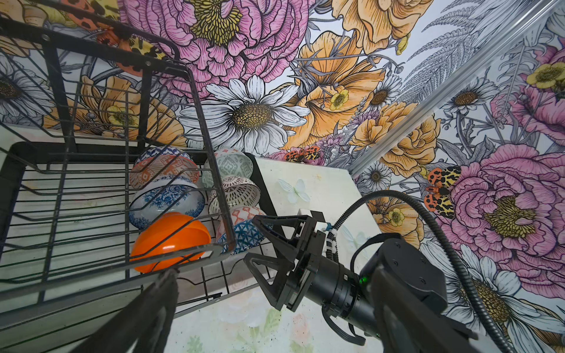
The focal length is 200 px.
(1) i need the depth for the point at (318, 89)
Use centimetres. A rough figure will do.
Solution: Around 52 centimetres.
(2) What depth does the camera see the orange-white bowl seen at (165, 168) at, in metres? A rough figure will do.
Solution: 0.33 metres or so.
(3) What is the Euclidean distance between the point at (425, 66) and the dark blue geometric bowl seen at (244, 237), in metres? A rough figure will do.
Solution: The distance is about 0.66 metres.
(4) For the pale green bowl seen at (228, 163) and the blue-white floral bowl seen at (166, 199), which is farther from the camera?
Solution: It's the pale green bowl.
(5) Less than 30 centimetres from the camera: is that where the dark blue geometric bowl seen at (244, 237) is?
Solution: no
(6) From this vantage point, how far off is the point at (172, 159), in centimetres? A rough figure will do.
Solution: Estimated at 34 centimetres.
